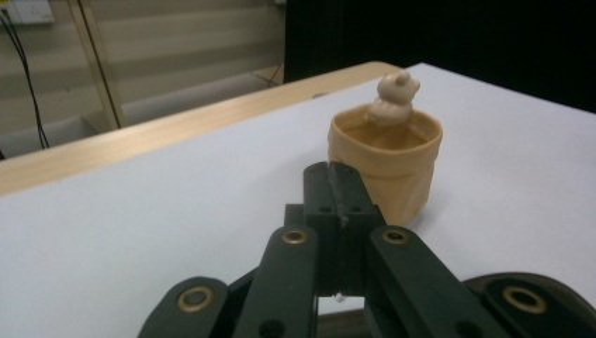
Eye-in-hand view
Query: Camera-wise, the point at 572,161 or the point at 276,195, which is closer?
A. the point at 276,195 B. the point at 572,161
Result: A.
Query: Camera-wise, the point at 256,175 or the point at 436,61, which is closer?
A. the point at 436,61 B. the point at 256,175
Result: B.
Query: Camera-wise, the point at 117,48 or the point at 357,71, which is closer?
A. the point at 117,48 B. the point at 357,71
Result: B.
Query: What's the depth to the point at 381,30?
A. 69.5 inches B. 27.2 inches C. 43.5 inches
Result: C.
Query: Please estimate how far the point at 381,30 lies from the point at 256,175.
A. 40.5 inches B. 25.6 inches C. 64.4 inches D. 102.1 inches
Result: A.
